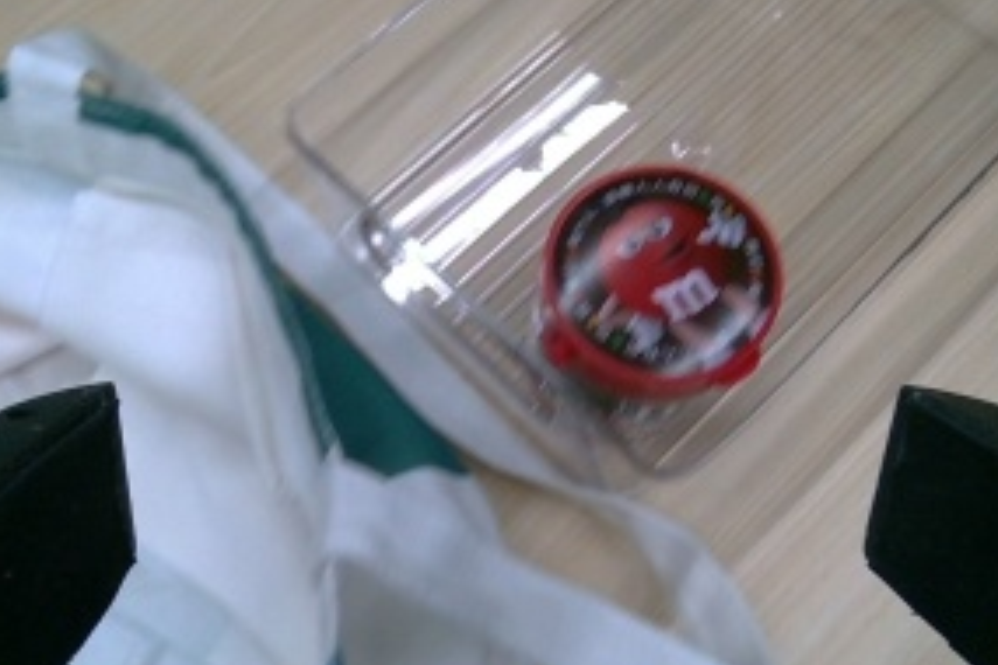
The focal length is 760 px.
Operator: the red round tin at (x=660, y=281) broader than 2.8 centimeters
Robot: yes
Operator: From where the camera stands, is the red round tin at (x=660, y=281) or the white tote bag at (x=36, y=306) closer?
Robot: the red round tin
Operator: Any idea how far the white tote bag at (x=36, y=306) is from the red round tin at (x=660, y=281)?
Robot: 7.9 inches
